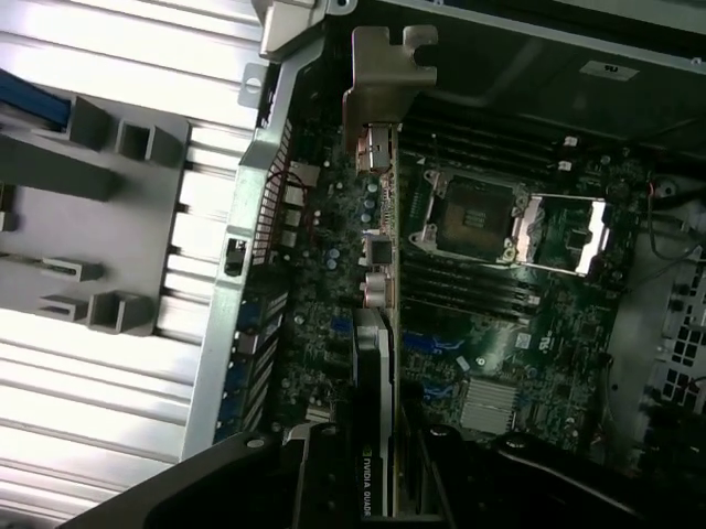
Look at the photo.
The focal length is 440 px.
**Question:** Is the spot at (393, 24) set back farther from the camera than the spot at (142, 193)?
**Answer:** no

**Question:** Is the spot at (537, 405) set back farther from the camera than the spot at (438, 476)?
**Answer:** yes

**Question:** Camera-to-spot at (556, 217) range? I need it in centimeters.
**Answer:** 38

**Question:** Distance of the spot at (148, 382) from the lens? I need it in centimeters.
**Answer:** 41

**Question:** How far into the scene is the spot at (94, 379), counting from the camera? I need it in centimeters.
**Answer:** 42

